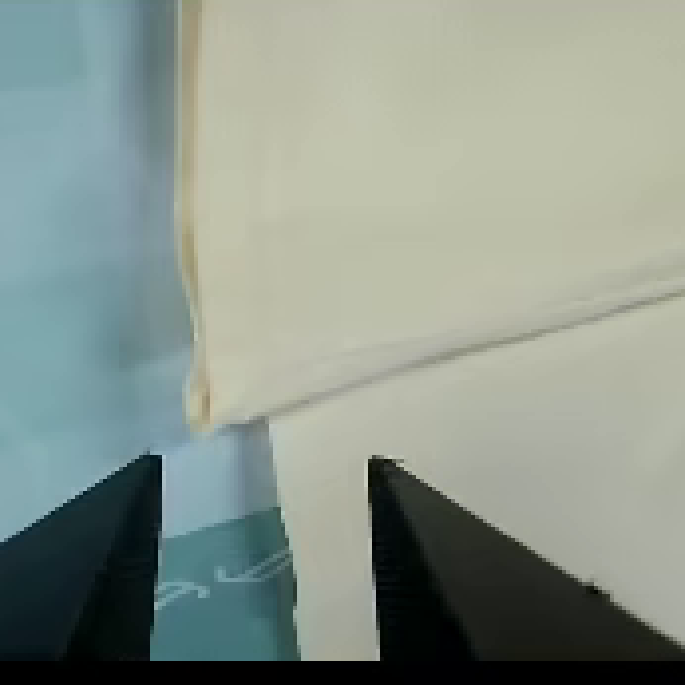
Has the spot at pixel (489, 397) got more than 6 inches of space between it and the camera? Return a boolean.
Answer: True
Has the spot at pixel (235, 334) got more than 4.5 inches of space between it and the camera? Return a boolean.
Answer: True
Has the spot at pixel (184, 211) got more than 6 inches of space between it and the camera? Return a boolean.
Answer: True
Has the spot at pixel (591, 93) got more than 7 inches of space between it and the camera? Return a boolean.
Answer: True
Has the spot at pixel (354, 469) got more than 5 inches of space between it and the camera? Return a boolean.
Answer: True
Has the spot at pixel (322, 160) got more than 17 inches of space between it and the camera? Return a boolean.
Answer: False
